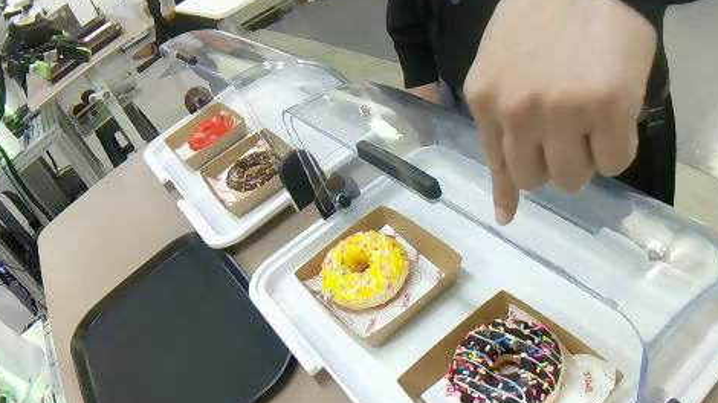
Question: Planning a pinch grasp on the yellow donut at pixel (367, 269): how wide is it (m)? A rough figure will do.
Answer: The real width of the yellow donut at pixel (367, 269) is roughly 0.09 m.

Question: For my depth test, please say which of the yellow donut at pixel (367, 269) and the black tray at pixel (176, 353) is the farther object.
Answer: Between the yellow donut at pixel (367, 269) and the black tray at pixel (176, 353), the one lying at greater depth is the black tray.

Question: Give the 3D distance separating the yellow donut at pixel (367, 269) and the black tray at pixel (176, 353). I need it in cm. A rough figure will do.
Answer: The black tray at pixel (176, 353) lies at a distance from the yellow donut at pixel (367, 269) of about 28 cm.

